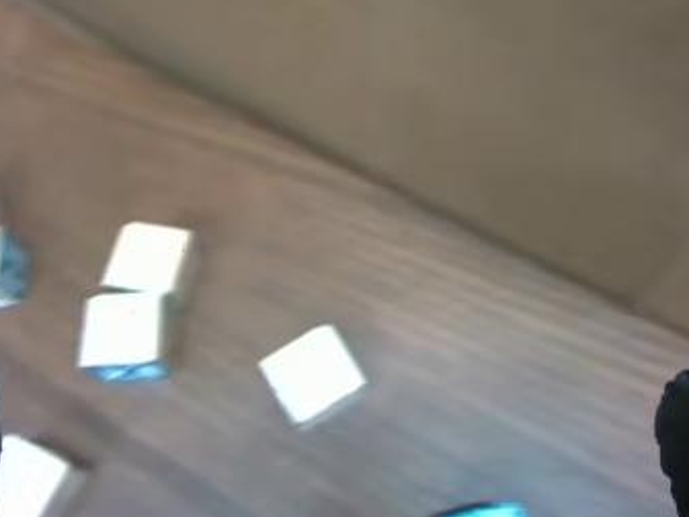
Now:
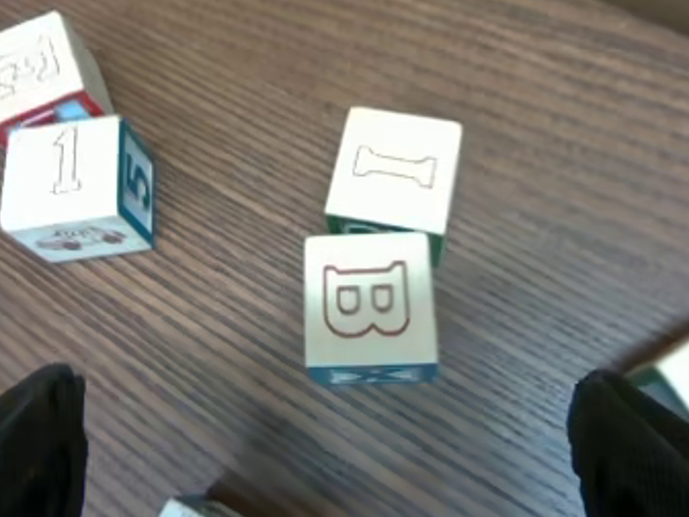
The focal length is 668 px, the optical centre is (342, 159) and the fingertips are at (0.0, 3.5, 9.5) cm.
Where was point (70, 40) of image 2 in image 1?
out of view
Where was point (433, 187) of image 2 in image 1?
[168, 268]
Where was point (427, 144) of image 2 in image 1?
[166, 244]
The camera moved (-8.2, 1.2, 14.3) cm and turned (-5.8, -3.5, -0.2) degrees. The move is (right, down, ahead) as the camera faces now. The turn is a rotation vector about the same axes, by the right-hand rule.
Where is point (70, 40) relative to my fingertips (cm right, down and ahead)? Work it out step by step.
Match in image 1: out of view, so can't triangulate
Depth ≈ 19.4 cm
Right of the camera = (x − centre x) × depth / focal length = (70 − 342) × 19.4 / 668 = -7.9 cm
Down from the camera = (y − centre y) × depth / focal length = (40 − 159) × 19.4 / 668 = -3.5 cm
From the fingertips = (right, down, depth) − fingertips = (-7.9, -3.5, 19.4) − (0.0, 3.5, 9.5) = (-7.9, -7.0, 9.9) cm
Between the fingers? no
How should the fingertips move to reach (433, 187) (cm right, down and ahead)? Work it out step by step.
Match in image 1: (168, 268)
Lens distortion: small
With the camera's turn undone = (168, 268) rotated by (5.8, 3.5, 0.2) degrees = (212, 198)
Parallax in x = 212 − 433 = -221 px
Pixels from centre = 212 − 342 = -130 px
Depth = (focal length × move right − pixels from centre × move ahead) / parallax = (668 × (-8.2) − (-130) × 14.3) / (-221) = (-5477.6 − (-1859)) / (-221) = -3618.6 / (-221) = 16.4 cm
Right of the camera = (x − centre x) × depth / focal length = (433 − 342) × 16.4 / 668 = 2.2 cm
Down from the camera = (y − centre y) × depth / focal length = (187 − 159) × 16.4 / 668 = 0.7 cm
From the fingertips = (right, down, depth) − fingertips = (2.2, 0.7, 16.4) − (0.0, 3.5, 9.5) = (2.2, -2.8, 6.9) cm
Between the fingers? no
